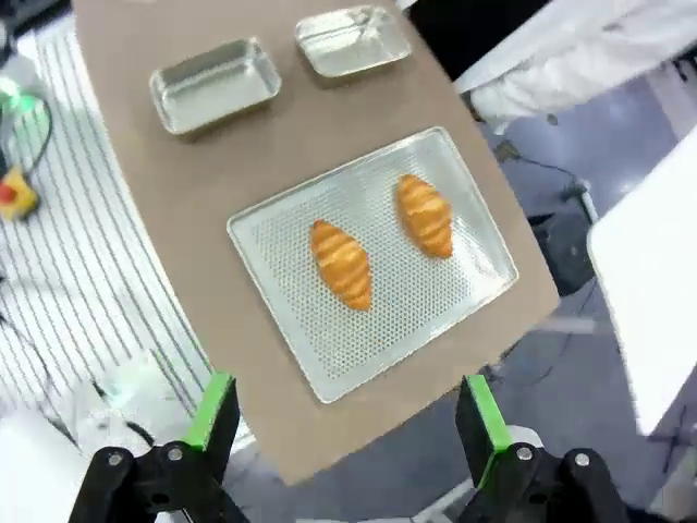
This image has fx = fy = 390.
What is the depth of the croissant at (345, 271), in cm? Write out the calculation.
True size ≈ 13.2 cm
Edges: (328, 223), (359, 309)
Size in the image = √((359 - 328)² + (309 - 223)²) = 91 px
Distance = focal length × true size / size in the image = 390 × 13.2 / 91 = 56.6 cm
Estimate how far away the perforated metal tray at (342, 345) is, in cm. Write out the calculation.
True size ≈ 30.9 cm
Edges: (332, 171), (424, 344)
Size in the image = √((424 - 332)² + (344 - 171)²) = 196 px
Distance = focal length × true size / size in the image = 390 × 30.9 / 196 = 61.5 cm
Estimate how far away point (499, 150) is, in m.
1.76
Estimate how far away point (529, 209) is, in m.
1.78
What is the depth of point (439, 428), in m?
1.55
